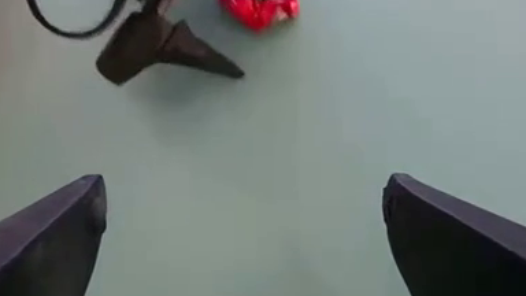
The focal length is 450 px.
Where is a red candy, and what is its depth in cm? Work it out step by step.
Position in the image: (259, 13)
Edges: (222, 6), (295, 16)
Span in the image = sqrt((295 - 222)^2 + (16 - 6)^2) = 74 px
Actual span: about 6.3 cm
Depth = focal length * actual span / span in the image = 450 * 6.3 / 74 = 38.3 cm
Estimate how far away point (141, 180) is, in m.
0.352
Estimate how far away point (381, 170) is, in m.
0.319
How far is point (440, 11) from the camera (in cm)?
35.5
